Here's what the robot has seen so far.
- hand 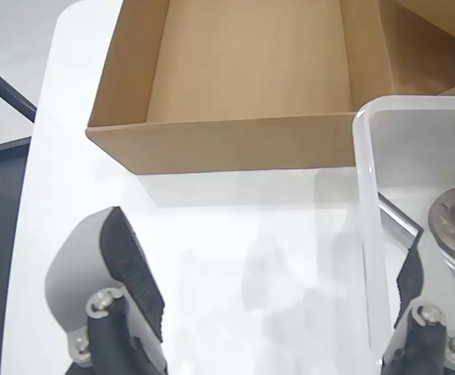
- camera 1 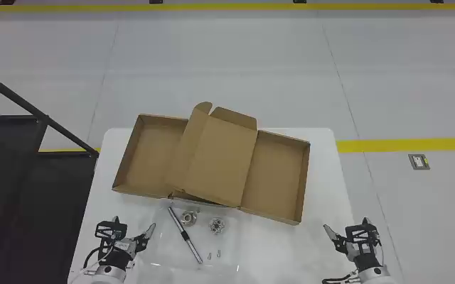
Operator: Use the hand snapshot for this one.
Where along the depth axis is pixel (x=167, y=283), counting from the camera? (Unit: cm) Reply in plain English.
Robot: The estimated depth of pixel (x=167, y=283) from the camera is 26.1 cm.
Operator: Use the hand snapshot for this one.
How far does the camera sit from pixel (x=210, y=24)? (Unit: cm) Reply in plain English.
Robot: The camera is separated from pixel (x=210, y=24) by 35.8 cm.
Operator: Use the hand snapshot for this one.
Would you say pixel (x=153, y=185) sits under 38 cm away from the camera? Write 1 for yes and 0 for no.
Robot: 1
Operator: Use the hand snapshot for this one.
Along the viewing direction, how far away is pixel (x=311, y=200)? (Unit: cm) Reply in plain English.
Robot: Pixel (x=311, y=200) sits 25.4 cm from the camera.
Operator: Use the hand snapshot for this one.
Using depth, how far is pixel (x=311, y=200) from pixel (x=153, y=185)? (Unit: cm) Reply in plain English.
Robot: A string stretched from pixel (x=311, y=200) to pixel (x=153, y=185) would measure 15.4 cm.
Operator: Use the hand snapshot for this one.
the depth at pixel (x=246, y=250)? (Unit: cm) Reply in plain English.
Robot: The camera is separated from pixel (x=246, y=250) by 25.2 cm.
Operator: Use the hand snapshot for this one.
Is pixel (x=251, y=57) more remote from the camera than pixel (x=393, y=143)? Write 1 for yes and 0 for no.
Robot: 1
